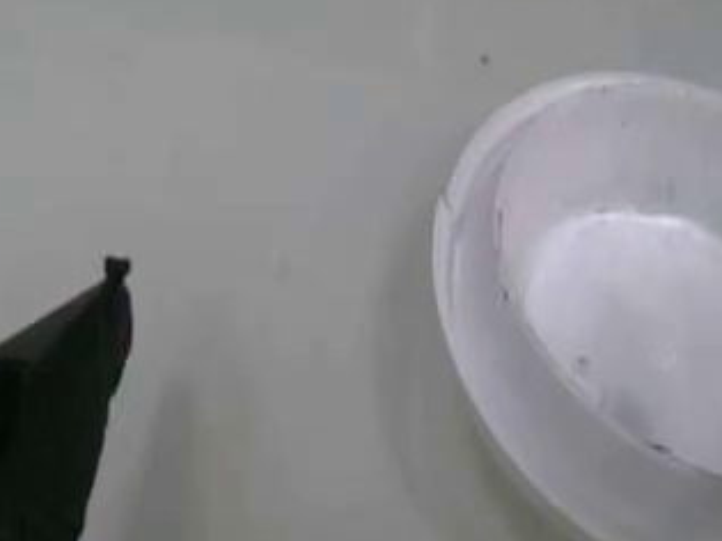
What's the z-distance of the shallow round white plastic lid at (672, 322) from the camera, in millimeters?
157 mm

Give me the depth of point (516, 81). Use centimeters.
19.9 cm

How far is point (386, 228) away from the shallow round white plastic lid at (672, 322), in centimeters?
6.3 cm

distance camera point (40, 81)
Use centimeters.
18.4 cm

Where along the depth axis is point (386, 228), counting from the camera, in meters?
0.167 m

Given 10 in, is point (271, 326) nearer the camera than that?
yep

